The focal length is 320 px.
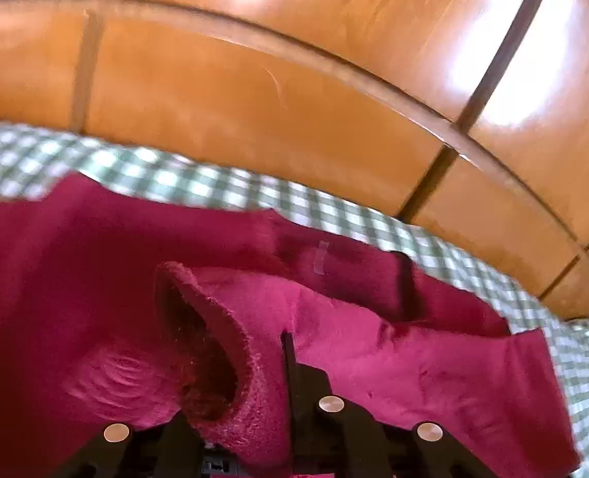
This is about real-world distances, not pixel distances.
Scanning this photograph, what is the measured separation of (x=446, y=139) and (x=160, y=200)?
29.2cm

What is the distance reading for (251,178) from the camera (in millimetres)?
288

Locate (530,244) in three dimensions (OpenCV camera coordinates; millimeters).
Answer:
(361, 1, 382)

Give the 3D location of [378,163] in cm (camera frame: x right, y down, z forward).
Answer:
(8.9, -8.0, 32.0)

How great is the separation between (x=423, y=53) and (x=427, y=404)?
0.996 feet

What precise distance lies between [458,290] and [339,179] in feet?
0.536

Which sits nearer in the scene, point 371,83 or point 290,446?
point 290,446

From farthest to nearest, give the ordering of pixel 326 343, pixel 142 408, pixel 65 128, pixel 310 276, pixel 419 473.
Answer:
pixel 65 128, pixel 310 276, pixel 326 343, pixel 142 408, pixel 419 473

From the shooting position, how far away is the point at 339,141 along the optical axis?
30.4 cm

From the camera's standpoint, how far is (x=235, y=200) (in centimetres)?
24.7

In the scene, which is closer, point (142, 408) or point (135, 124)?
point (142, 408)

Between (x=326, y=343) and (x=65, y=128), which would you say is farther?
(x=65, y=128)

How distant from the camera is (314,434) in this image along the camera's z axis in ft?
0.225

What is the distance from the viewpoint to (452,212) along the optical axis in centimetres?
35.4

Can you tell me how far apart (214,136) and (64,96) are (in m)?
0.181

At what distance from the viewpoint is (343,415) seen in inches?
2.86

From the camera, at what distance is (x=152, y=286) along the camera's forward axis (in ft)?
0.505

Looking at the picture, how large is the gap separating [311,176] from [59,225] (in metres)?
0.239

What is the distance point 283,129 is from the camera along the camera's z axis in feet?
0.965

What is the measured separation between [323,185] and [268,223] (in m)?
0.121

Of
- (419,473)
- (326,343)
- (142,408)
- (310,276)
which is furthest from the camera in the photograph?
(310,276)

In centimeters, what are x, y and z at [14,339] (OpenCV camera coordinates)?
(-13.0, 4.4, 9.7)

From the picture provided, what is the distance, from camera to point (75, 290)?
0.130 m
